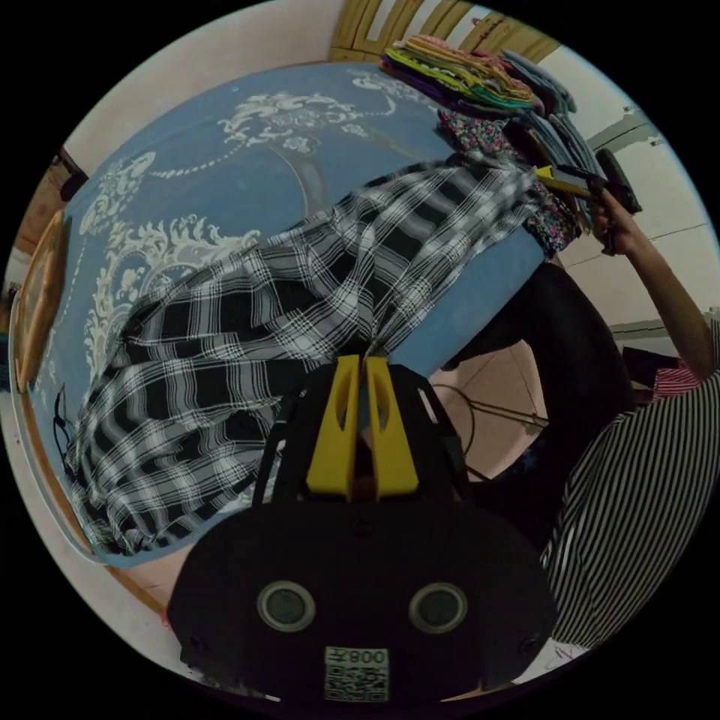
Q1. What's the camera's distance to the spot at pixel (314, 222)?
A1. 24.8 centimetres.

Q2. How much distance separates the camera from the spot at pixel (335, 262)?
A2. 24.6 centimetres.

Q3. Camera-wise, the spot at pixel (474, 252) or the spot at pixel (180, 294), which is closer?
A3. The spot at pixel (180, 294).

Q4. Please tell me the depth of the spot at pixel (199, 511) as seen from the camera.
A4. 19.5 centimetres.

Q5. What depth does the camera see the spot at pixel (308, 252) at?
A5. 24.2 centimetres.

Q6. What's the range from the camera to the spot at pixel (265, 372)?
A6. 22.3 centimetres.

